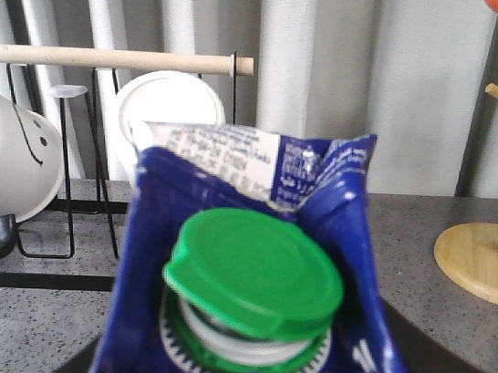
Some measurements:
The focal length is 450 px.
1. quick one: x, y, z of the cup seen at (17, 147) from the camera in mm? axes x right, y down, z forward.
(-162, -33, 300)
